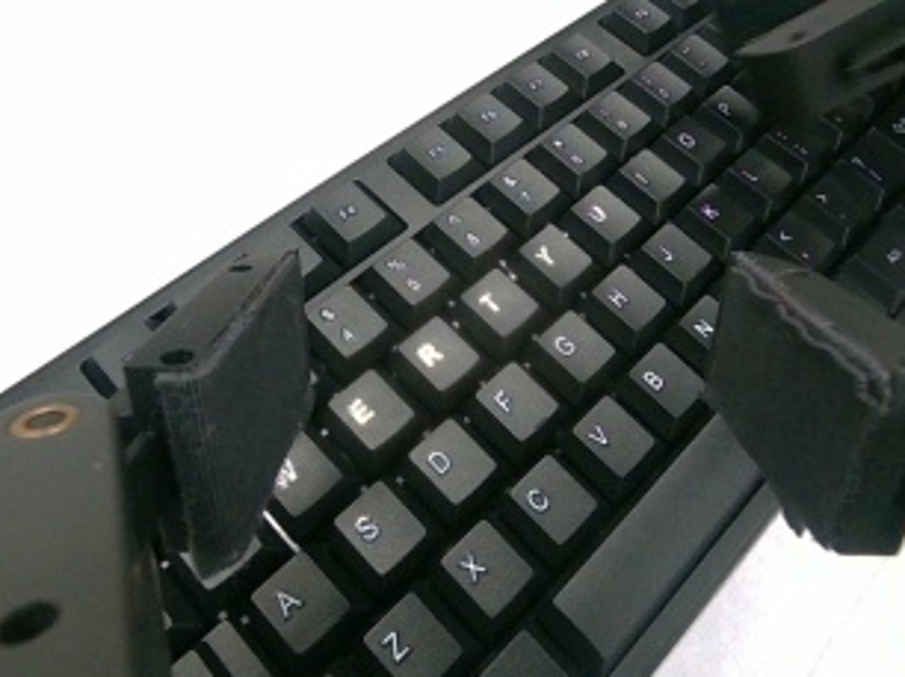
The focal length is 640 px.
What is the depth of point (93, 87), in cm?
19.0
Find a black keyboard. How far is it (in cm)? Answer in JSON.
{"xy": [522, 509], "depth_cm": 12.5}
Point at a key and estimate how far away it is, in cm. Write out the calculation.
Location: (607, 601)
Opposite edges: (622, 521), (685, 574)
Size in pixels = √((685 - 622)² + (574 - 521)²) = 82 px
Physical size ≈ 1.6 cm
Distance from the camera = focal length × physical size / size in pixels = 640 × 1.6 / 82 = 12.5 cm
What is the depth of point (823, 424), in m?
0.077
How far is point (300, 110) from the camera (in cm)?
19.3
